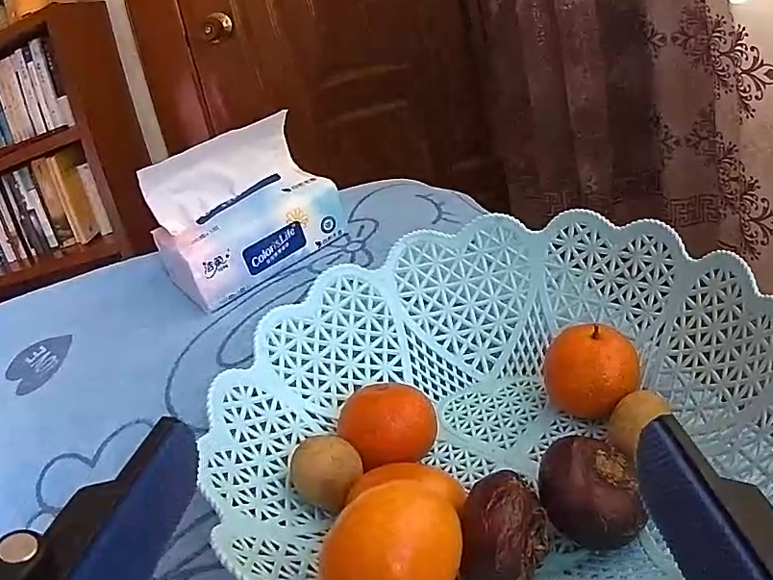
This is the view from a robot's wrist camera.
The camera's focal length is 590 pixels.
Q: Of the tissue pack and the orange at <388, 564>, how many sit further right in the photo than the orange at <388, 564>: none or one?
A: None
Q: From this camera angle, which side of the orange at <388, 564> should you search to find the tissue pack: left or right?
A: Left
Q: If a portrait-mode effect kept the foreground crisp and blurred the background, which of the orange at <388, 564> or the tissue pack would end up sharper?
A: The orange
